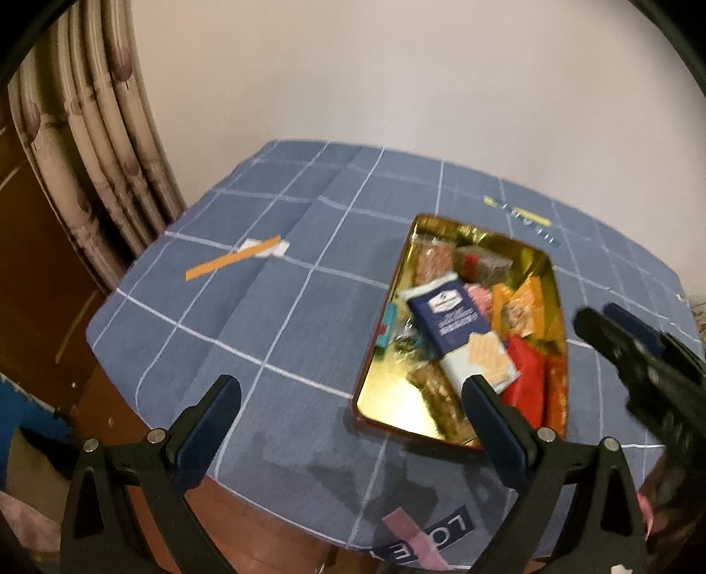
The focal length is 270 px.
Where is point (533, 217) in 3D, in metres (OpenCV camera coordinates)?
(0.325, -0.147, 0.392)

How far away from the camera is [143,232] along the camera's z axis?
72.9 centimetres

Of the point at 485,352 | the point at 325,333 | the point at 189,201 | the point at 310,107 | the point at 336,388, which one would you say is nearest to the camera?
the point at 485,352

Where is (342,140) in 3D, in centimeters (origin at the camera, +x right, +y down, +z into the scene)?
(-2.1, -35.6, 53.2)

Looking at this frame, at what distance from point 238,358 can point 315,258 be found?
147 mm

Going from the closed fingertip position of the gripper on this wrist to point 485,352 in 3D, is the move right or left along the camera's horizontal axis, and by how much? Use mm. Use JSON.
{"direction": "right", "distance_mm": 109}

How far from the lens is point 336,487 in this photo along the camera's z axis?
17.8 centimetres

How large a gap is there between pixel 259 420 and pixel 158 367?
0.442 ft

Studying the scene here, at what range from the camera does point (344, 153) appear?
1.653 feet

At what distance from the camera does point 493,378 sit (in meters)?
0.19

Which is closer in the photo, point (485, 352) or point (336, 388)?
point (485, 352)

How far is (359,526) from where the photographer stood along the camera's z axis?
0.16 meters

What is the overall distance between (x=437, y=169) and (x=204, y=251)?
0.44 metres

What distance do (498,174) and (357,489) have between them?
0.59 metres

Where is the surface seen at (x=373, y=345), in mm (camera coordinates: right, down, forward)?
(16, 34, 202)

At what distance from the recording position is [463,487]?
0.17 m

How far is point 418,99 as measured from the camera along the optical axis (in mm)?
408

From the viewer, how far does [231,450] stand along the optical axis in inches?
7.60

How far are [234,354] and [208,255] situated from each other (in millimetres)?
164

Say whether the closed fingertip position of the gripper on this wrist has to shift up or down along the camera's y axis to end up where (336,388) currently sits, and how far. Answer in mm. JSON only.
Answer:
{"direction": "down", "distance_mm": 43}

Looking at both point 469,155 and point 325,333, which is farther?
point 469,155

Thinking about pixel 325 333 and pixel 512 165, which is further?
pixel 512 165

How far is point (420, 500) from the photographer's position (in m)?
0.17

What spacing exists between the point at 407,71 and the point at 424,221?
1.134 feet

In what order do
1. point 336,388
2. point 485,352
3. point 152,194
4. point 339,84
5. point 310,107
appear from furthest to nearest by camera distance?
1. point 152,194
2. point 310,107
3. point 339,84
4. point 336,388
5. point 485,352

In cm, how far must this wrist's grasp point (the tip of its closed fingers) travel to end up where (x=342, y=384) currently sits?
11.0

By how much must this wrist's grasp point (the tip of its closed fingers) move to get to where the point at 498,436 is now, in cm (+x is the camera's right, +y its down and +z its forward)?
(4.9, 1.1, -5.8)
